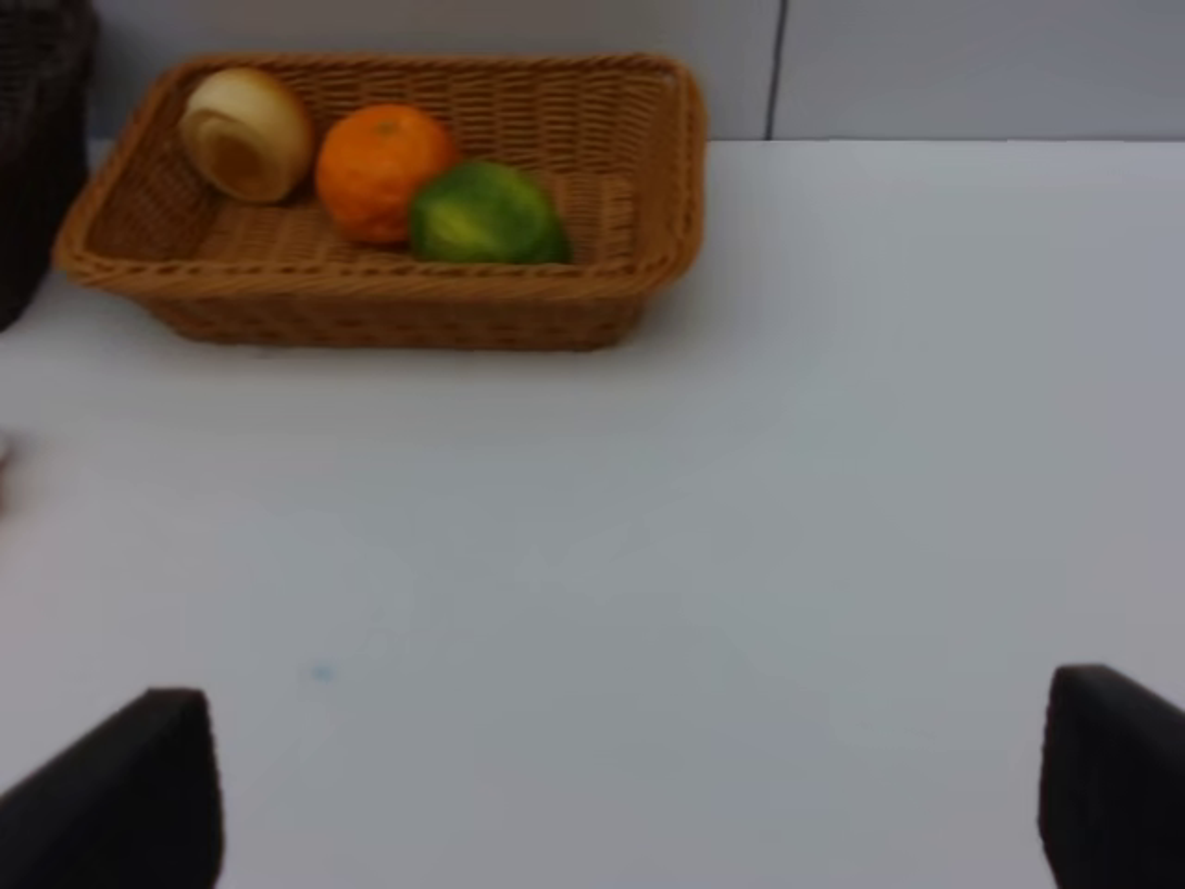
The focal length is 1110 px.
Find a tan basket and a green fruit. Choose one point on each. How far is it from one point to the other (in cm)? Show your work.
Tan basket: at (611, 128), depth ≈ 61.9 cm
Green fruit: at (484, 212), depth ≈ 51.0 cm
Gap across the image ≈ 9.2 cm
Depth gap = 61.9 - 51.0 = 10.9 cm
Distance = √(gap across the image² + depth gap²) = √(9.2² + 10.9²) = 14.3 cm
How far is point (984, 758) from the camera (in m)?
0.397
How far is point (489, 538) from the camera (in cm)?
47.2
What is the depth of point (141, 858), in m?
0.102
